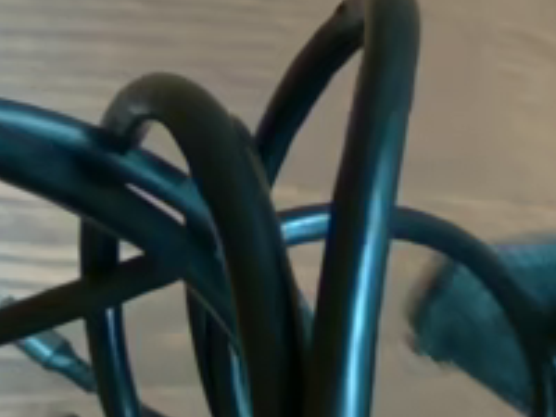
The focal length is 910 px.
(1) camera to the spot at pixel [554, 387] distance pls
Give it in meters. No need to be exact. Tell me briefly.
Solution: The spot at pixel [554, 387] sits 0.17 meters from the camera.
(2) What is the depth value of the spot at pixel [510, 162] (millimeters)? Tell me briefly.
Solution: The depth of the spot at pixel [510, 162] is 576 millimeters.
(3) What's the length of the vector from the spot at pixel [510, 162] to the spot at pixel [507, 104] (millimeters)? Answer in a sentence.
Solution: The vector from the spot at pixel [510, 162] to the spot at pixel [507, 104] has a length of 41 millimeters.
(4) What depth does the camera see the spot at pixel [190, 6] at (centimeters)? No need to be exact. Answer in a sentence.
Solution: In this image, the depth of the spot at pixel [190, 6] is roughly 43 centimeters.
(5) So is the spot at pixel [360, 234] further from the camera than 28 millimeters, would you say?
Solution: yes
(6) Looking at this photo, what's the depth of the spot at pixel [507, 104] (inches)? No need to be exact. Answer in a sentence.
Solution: Looking through the camera, the spot at pixel [507, 104] is about 23 inches away.
